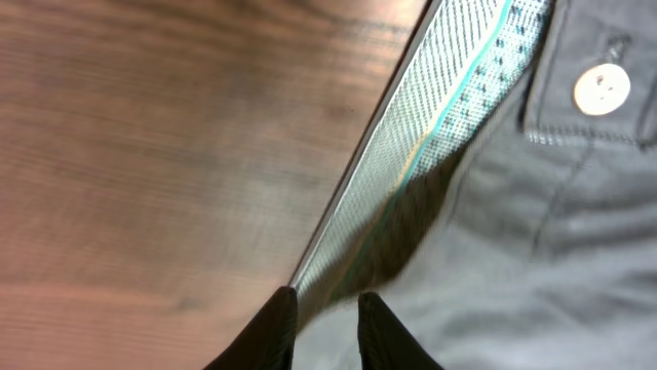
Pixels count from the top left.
[request] Determine the axial distance between the fingertips and the grey fabric @ <524, 291>.
[reply] Approx. 6.2 cm.
[request] Identify whether the grey fabric @ <524, 291> is left or right of the gripper in the image.
[reply] Right.
